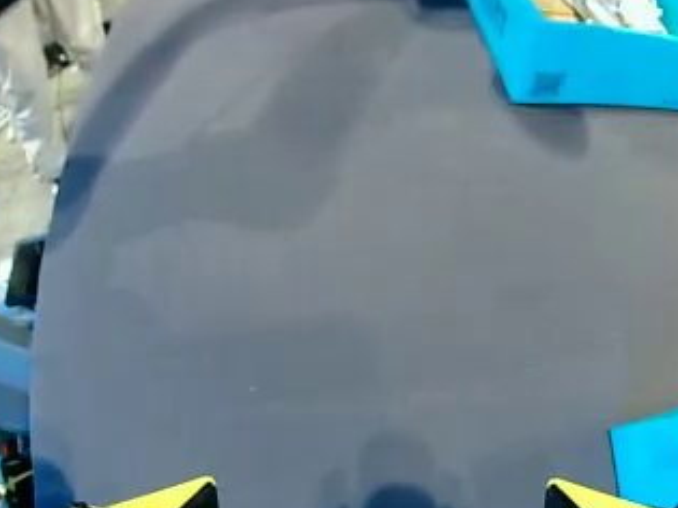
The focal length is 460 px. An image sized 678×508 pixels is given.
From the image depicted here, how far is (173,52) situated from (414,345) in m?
0.604

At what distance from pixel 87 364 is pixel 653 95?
80.3 centimetres

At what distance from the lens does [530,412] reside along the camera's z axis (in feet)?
1.247

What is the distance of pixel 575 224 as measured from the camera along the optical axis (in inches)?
18.00

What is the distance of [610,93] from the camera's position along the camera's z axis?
1.651ft

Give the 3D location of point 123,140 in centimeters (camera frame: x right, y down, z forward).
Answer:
(-31.1, -17.1, 59.2)

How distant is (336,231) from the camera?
0.484 m

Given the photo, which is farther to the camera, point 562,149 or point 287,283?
point 562,149

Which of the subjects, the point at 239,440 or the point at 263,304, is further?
the point at 263,304

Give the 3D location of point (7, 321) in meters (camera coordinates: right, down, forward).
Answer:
(-0.698, 0.108, 0.756)

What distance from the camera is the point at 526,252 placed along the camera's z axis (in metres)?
0.449

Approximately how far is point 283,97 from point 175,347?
1.131 ft

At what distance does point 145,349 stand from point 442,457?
32.6cm

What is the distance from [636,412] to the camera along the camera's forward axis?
36.3 centimetres

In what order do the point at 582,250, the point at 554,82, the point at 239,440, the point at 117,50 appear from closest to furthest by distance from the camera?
the point at 239,440 → the point at 582,250 → the point at 554,82 → the point at 117,50

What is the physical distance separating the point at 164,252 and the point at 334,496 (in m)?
0.324

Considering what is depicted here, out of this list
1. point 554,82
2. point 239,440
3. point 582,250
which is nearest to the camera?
point 239,440

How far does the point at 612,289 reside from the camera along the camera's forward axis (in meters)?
0.421

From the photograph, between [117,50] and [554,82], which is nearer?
[554,82]

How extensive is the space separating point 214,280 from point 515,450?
13.83 inches

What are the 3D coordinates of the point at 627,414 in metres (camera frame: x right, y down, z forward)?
(0.286, 0.152, 0.363)

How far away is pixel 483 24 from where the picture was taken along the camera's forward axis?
0.591 metres

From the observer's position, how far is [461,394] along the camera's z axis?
396 millimetres
